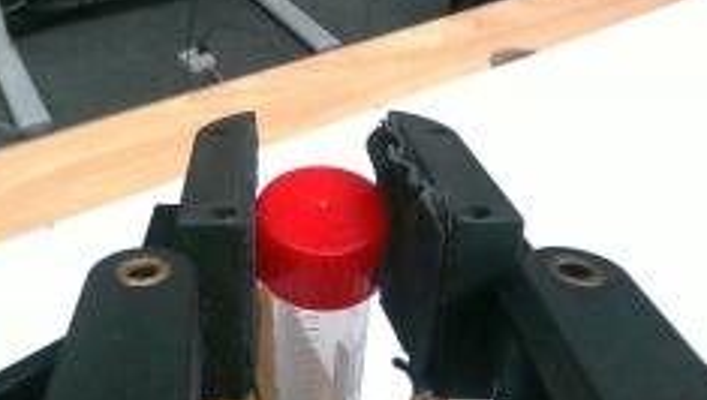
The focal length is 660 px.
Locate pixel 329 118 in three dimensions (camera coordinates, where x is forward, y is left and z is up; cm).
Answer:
(41.6, 1.6, 5.2)

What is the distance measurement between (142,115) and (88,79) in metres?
1.212

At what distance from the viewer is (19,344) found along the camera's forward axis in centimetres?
24.7

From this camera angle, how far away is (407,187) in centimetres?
8.4

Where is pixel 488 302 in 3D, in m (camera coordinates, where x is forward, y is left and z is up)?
(0.076, -0.015, -0.011)

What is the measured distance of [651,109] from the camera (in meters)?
0.428

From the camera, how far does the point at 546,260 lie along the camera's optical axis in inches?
2.80

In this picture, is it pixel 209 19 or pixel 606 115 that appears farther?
pixel 209 19

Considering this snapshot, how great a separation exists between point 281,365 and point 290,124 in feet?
1.025

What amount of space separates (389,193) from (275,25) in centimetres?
172.2

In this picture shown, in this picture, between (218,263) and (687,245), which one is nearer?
(218,263)

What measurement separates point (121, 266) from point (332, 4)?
74.06 inches

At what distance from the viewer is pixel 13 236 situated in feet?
1.020

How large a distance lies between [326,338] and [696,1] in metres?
0.568

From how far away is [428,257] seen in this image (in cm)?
7.8

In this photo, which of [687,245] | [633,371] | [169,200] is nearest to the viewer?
[633,371]

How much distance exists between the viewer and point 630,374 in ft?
0.189

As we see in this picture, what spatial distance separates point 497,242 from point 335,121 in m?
0.346

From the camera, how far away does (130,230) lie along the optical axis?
299 mm

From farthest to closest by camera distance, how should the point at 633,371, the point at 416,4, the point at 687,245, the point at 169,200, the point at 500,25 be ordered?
the point at 416,4 > the point at 500,25 > the point at 687,245 > the point at 169,200 > the point at 633,371

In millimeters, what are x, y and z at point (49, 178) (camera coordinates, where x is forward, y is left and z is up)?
(345, 170, 11)

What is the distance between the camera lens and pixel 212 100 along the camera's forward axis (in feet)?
1.374

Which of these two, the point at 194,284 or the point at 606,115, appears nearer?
the point at 194,284
